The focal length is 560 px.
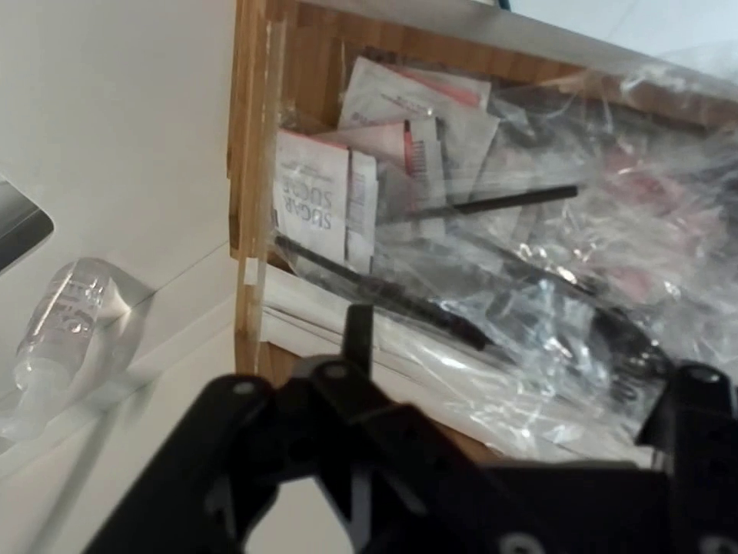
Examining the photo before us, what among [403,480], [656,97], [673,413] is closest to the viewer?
[403,480]

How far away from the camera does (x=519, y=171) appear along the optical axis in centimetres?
18.5

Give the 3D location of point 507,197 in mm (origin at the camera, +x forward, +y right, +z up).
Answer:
(189, 47, 27)

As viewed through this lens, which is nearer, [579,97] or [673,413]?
[673,413]

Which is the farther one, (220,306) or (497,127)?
(220,306)

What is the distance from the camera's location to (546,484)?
9.1 centimetres

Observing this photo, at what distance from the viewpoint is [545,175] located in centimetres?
17.9

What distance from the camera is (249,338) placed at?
28.2 cm

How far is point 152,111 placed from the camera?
48.7cm

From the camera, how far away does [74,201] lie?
51.4 cm

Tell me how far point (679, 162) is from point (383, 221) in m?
0.105

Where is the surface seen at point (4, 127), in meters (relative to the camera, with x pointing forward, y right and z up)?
(0.468, -0.298, 0.122)

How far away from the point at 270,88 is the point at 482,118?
3.53 inches

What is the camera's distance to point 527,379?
22.5 cm

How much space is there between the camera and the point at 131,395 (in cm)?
51.7

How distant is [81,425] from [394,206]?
0.443 meters

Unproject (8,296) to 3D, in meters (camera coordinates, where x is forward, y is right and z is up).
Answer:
(0.549, -0.347, -0.019)

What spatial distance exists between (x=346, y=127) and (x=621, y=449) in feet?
0.552

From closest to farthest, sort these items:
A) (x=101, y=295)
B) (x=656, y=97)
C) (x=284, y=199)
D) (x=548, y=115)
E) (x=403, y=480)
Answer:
1. (x=403, y=480)
2. (x=656, y=97)
3. (x=548, y=115)
4. (x=284, y=199)
5. (x=101, y=295)

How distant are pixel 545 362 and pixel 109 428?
0.421 metres

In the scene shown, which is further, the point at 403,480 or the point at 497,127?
the point at 497,127

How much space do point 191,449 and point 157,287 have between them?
518 millimetres

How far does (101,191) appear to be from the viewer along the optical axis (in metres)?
0.513
